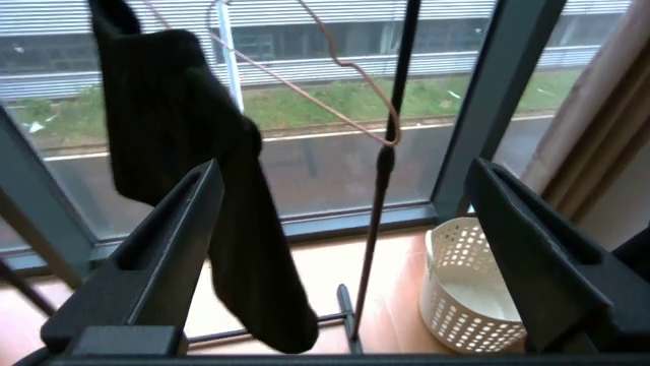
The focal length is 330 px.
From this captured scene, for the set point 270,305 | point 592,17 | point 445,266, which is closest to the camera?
point 270,305

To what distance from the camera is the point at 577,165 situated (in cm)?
106.0

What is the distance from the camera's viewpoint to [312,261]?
1.413 metres

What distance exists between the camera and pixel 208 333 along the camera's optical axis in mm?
1191

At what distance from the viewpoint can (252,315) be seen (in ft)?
1.668

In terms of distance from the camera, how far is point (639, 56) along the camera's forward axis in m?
0.853

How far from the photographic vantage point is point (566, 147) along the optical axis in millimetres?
1030

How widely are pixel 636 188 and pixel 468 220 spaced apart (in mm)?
582

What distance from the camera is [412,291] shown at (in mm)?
1319

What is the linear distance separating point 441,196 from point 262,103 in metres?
0.891

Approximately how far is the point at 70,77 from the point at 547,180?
1.520 meters

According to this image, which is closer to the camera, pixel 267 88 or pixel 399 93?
pixel 399 93

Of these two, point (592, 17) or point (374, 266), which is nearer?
point (592, 17)

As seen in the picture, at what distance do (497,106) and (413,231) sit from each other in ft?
2.262

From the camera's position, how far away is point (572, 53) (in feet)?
3.640

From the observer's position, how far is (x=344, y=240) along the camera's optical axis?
4.903ft

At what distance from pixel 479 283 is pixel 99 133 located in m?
1.479

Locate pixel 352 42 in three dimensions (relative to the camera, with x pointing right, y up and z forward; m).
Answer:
(0.091, 0.418, 0.990)

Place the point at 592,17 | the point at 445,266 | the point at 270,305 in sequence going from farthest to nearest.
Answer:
1. the point at 445,266
2. the point at 592,17
3. the point at 270,305

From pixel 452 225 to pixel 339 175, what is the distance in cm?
47.2

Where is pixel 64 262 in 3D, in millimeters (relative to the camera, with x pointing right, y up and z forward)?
(-930, -295, 1171)

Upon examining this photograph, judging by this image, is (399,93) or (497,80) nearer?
(399,93)

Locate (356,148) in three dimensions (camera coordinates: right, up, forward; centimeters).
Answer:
(13.3, 12.5, 128.1)
